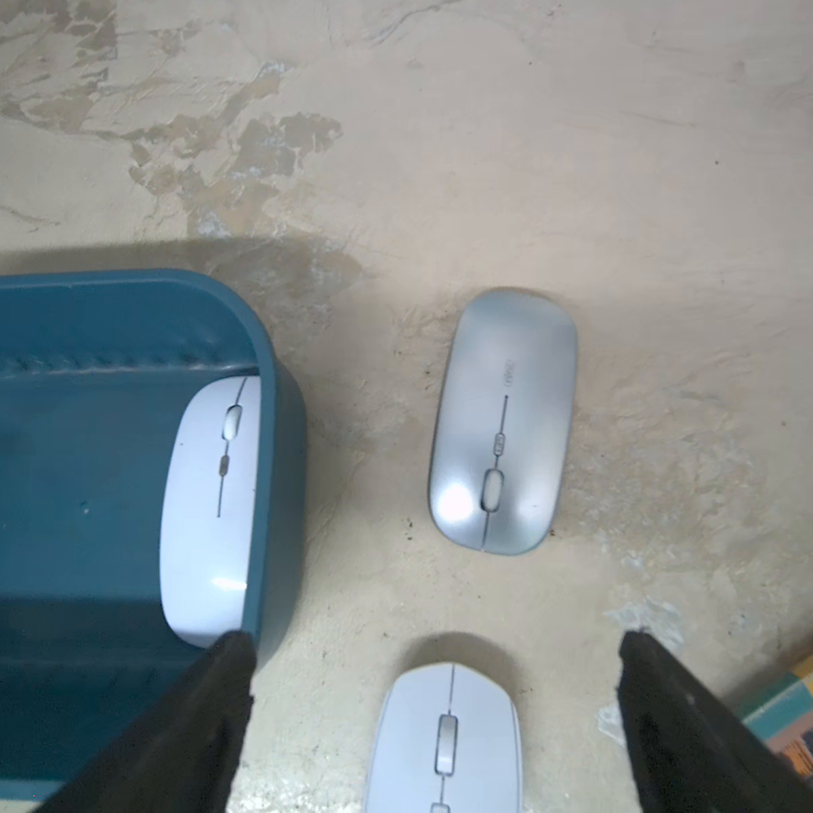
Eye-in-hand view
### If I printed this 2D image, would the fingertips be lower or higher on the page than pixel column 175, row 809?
Higher.

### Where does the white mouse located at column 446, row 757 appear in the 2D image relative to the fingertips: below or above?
Below.

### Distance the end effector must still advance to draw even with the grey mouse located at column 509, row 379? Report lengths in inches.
4.6 inches.

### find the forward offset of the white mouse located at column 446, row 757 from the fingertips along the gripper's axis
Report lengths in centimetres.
3.3 centimetres.

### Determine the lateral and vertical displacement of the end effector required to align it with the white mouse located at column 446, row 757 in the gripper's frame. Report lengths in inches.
0.1 inches to the right, 3.7 inches down.

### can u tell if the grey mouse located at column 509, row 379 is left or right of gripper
Right.

